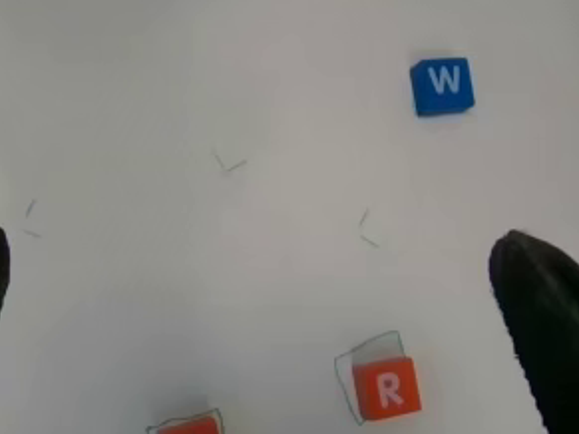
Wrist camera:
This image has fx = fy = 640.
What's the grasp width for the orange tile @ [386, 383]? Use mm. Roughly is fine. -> 33
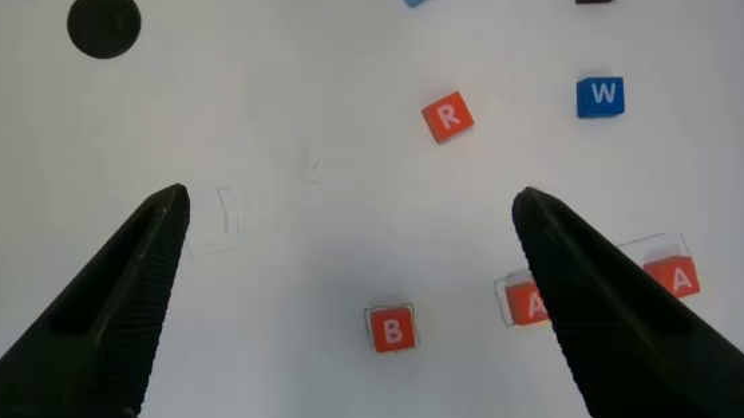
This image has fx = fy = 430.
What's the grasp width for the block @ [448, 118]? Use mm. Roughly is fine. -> 32
